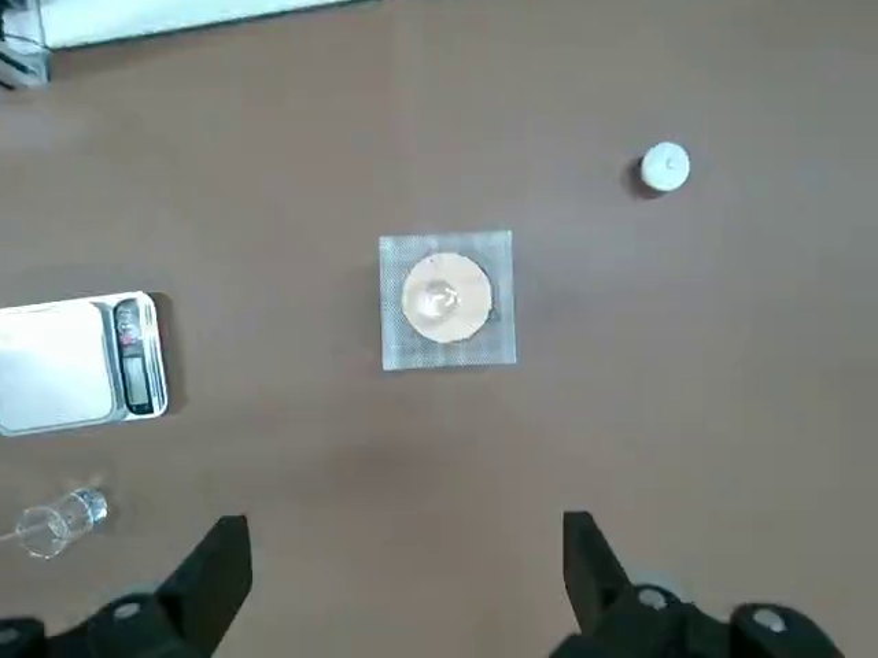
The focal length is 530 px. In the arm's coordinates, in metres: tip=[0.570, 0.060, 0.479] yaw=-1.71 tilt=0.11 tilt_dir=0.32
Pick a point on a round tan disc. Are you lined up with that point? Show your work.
Round tan disc: pixel (446, 291)
Going straight down, the gripper lands at: (454, 369)
Gap right in the picture ≈ -0.004 m
Gap up in the picture ≈ 0.084 m
Picture right, in the arm's axes = (cos(yaw), sin(yaw)) = (cos(-1.71), sin(-1.71)) = (-0.139, -0.990)
Picture up, in the arm's axes = (-sin(yaw), cos(yaw)) = (0.990, -0.139)
Move = gap right · picture right + gap up · picture up = -0.004 · (-0.139, -0.990) + 0.084 · (0.990, -0.139) = (0.084, -0.008) m
Goal = tip + move = (0.570, 0.060) + (0.084, -0.008) = (0.654, 0.052) m
Distance to move = √(0.084² + (-0.008)²) = 0.084 m
Lined up (within 0.02 m)? 0.084 ≥ 0.02, so no
